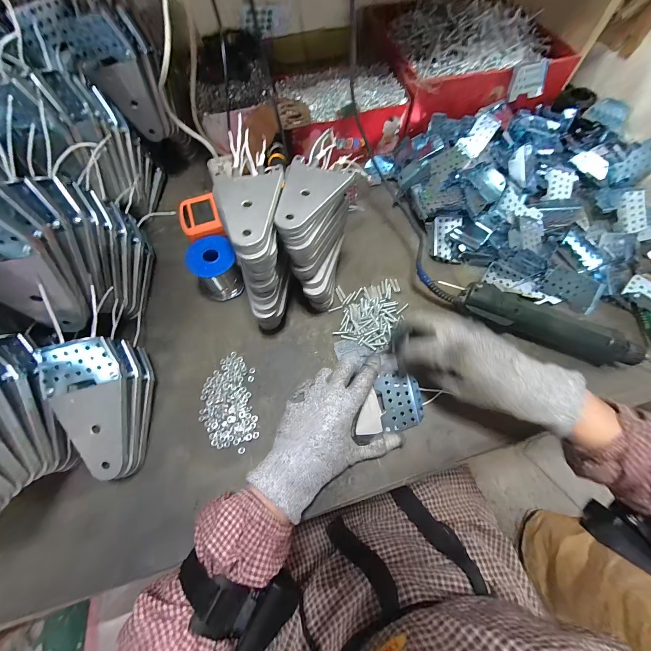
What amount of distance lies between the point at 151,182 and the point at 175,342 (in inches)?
10.83

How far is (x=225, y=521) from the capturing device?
0.24 metres

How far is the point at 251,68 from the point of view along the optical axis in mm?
503

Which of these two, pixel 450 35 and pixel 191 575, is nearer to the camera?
pixel 191 575

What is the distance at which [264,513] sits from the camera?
0.25 metres

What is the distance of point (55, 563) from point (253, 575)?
0.711ft

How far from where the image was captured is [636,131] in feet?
1.57

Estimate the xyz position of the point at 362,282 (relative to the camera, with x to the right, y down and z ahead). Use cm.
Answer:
(5.4, -6.4, 41.9)

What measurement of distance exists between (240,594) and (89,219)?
0.39 metres

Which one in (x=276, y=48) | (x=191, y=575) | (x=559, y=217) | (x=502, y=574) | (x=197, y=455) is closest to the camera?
(x=191, y=575)

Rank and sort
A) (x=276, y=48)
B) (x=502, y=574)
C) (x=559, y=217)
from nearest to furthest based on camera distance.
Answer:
(x=502, y=574) → (x=559, y=217) → (x=276, y=48)

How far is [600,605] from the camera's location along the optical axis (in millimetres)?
635

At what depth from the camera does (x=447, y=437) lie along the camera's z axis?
1.081 ft

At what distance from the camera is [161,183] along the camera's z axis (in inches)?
19.00

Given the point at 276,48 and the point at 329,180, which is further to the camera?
the point at 276,48

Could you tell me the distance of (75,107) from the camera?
328 mm

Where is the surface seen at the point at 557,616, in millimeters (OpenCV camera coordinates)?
(617, 772, 759)

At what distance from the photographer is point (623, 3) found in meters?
0.42

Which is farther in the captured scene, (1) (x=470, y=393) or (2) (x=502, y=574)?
(2) (x=502, y=574)

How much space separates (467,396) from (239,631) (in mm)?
286

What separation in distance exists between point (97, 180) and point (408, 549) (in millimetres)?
635

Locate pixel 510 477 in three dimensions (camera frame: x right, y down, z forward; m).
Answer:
(0.636, 0.523, 0.982)

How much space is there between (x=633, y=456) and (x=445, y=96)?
0.53 meters
